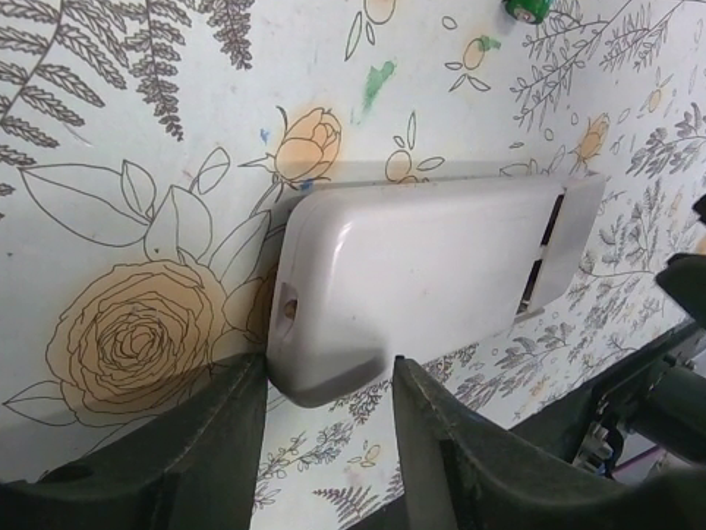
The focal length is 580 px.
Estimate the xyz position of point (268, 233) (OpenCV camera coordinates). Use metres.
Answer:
(-0.020, -0.007, 0.135)

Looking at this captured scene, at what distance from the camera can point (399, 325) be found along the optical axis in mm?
150

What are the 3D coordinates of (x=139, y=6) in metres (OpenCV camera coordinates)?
(-0.035, -0.043, 0.096)

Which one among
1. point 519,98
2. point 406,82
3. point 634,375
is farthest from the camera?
point 634,375

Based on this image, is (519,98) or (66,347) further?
(519,98)

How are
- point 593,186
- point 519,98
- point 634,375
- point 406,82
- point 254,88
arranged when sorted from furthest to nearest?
point 634,375, point 593,186, point 519,98, point 406,82, point 254,88

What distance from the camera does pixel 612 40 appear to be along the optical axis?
20.4 cm

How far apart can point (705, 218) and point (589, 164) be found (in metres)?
0.05

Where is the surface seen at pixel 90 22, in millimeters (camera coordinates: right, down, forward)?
(-42, -38, 91)

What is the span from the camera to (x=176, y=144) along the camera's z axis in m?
0.11

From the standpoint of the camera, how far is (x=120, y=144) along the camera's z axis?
0.10m

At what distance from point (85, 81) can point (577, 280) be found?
238 mm

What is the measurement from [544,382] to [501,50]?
197mm

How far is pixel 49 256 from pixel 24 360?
2.1 cm

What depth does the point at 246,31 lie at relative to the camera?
4.36 inches

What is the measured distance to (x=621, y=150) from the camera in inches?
9.73

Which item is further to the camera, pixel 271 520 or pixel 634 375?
pixel 634 375

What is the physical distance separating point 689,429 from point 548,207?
322 mm

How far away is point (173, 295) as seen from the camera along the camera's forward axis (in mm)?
123

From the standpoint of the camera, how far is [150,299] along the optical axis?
0.12 metres

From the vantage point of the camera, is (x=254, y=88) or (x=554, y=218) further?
(x=554, y=218)

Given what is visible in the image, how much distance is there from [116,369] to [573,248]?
6.41 inches

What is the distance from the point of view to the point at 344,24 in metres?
0.12
